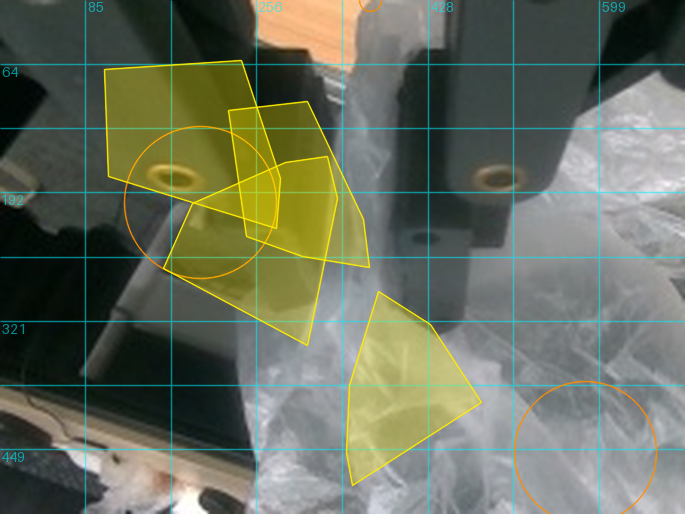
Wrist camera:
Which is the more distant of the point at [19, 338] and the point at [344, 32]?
the point at [19, 338]
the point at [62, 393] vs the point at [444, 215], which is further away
the point at [62, 393]
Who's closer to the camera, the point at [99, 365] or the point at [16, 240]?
the point at [99, 365]
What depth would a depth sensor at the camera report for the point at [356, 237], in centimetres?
9.5 centimeters
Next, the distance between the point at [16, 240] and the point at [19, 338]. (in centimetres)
30.3 centimeters
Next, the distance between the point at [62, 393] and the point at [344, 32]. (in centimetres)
72.2 centimeters
